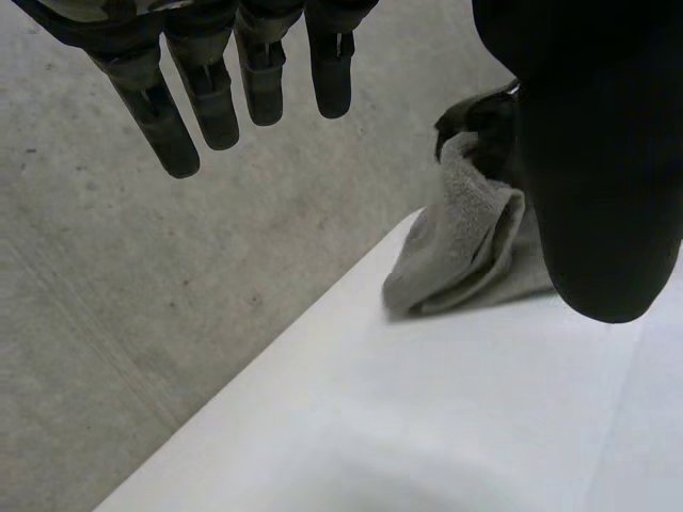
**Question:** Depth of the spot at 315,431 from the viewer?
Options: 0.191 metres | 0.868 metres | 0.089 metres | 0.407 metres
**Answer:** 0.407 metres

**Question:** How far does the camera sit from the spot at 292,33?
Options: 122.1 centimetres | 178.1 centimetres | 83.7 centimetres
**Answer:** 83.7 centimetres

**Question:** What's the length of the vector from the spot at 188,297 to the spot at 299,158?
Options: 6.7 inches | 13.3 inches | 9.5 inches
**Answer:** 13.3 inches

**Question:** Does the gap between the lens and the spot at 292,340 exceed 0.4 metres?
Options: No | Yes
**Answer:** Yes

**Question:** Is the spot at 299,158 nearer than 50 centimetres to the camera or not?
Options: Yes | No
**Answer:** No

